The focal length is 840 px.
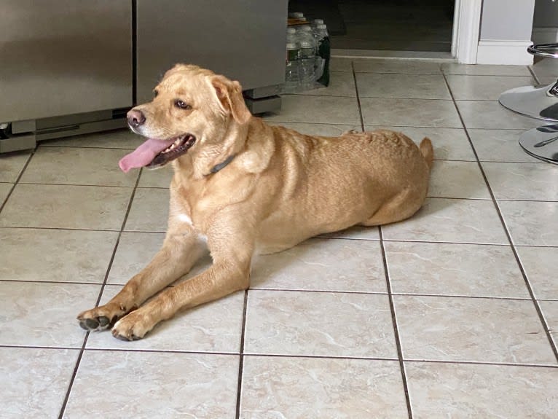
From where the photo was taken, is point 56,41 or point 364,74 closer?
point 56,41

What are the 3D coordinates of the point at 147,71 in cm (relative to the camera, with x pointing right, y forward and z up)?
(-56, 356, 58)

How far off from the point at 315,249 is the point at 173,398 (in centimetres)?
90

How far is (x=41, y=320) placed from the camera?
92.4 inches

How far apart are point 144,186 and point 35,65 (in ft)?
2.16

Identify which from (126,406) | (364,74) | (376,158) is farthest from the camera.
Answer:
(364,74)

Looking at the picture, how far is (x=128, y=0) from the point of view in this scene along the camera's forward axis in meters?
3.41

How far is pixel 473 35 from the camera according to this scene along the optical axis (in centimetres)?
471

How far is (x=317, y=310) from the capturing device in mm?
2443

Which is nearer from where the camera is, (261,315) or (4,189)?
(261,315)

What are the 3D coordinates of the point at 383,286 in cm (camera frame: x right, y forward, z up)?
(32, 259, -24)

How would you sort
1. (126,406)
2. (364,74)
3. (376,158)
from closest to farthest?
(126,406) → (376,158) → (364,74)

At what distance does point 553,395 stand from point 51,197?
188 centimetres

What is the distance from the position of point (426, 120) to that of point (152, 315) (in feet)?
6.76

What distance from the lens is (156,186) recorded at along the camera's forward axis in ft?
10.6

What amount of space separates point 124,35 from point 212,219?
1245 mm

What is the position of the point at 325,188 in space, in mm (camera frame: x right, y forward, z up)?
(154, 2760, 69)

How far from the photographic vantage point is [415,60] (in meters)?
4.82

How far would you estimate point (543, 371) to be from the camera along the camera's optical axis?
2.20 m

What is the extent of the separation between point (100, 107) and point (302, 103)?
105cm

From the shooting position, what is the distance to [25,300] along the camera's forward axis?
8.00ft

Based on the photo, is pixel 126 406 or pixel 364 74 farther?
pixel 364 74

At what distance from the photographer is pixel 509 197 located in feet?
10.5
